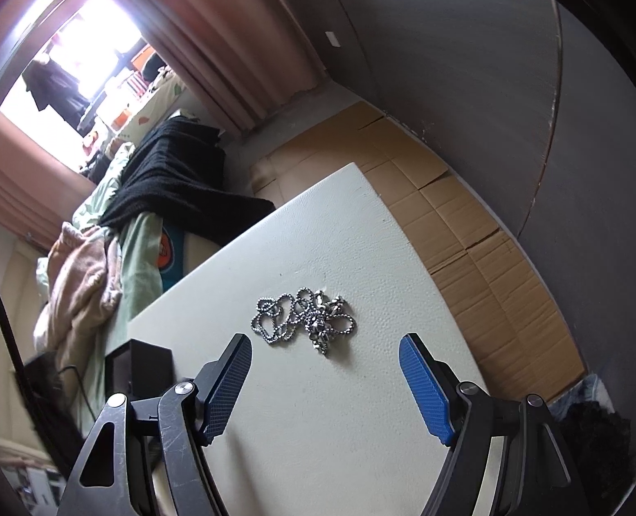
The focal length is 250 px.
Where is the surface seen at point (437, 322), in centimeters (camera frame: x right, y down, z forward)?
(7.6, 4.0, 14.3)

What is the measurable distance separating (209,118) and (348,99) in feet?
2.596

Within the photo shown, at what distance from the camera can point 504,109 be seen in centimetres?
30.6

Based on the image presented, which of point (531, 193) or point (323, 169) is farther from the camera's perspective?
point (323, 169)

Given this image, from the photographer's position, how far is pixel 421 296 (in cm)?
15.5

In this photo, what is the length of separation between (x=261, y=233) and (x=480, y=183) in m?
0.600

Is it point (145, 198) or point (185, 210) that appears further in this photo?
point (185, 210)

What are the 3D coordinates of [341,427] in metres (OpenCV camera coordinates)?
(0.015, 0.114, 0.142)

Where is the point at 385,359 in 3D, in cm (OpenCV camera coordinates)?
(4.4, 6.5, 15.0)

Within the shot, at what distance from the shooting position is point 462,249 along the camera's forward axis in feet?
1.848

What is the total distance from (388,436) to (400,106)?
938 mm

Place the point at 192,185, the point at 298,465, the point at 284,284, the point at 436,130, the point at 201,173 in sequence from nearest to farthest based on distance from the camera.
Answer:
the point at 298,465 → the point at 284,284 → the point at 436,130 → the point at 192,185 → the point at 201,173

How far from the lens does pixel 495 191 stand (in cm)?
50.1

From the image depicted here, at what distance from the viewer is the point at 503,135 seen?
0.357m

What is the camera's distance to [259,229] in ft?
0.857

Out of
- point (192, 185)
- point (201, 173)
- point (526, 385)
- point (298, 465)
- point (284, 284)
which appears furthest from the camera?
point (201, 173)

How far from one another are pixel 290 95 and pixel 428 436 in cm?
159.0

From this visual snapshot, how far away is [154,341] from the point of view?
27.6cm

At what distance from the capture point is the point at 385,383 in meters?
0.143

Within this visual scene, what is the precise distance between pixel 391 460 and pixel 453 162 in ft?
2.495

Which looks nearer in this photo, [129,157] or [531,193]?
[531,193]

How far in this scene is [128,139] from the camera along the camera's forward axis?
1118mm

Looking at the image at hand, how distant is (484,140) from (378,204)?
456 mm
